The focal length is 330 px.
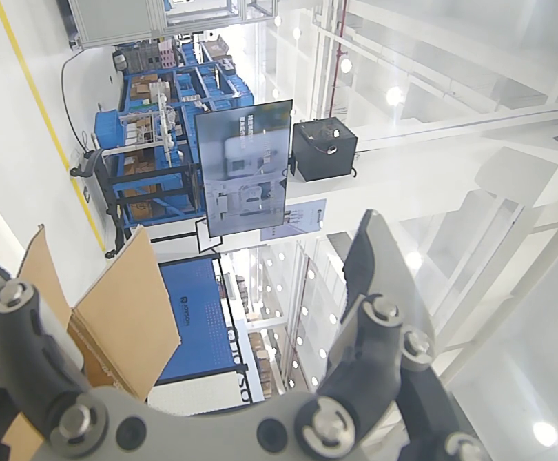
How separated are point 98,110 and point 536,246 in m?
7.05

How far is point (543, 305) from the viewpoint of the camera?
6.49m

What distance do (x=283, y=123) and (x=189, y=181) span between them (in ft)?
3.19

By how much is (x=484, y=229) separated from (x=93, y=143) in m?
6.34

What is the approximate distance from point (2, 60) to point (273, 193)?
95.75 inches

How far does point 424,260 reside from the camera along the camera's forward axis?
786.9 centimetres

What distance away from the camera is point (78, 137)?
250.7cm

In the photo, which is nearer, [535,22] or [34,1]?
[34,1]

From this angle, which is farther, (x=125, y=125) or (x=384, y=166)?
(x=384, y=166)

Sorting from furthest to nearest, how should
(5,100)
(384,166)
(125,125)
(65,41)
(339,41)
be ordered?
(339,41) > (384,166) > (125,125) > (65,41) > (5,100)

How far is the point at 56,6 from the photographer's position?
232.5cm

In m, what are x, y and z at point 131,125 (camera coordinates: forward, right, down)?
(3.553, -1.712, -1.230)

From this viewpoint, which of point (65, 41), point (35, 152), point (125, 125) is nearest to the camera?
point (35, 152)

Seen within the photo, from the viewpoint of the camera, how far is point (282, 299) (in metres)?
8.08

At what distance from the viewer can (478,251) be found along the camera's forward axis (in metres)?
6.79

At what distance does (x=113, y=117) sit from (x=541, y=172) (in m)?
5.36

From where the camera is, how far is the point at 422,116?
693.3 centimetres

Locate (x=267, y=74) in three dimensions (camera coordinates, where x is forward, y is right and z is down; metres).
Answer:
(7.831, -0.231, -3.767)

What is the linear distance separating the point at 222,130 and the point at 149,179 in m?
1.02

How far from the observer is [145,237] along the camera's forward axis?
0.38m

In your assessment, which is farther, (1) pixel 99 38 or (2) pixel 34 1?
(1) pixel 99 38

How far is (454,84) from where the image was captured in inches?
256.37

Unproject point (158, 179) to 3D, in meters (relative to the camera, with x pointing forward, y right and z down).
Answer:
(3.148, -1.200, -0.507)
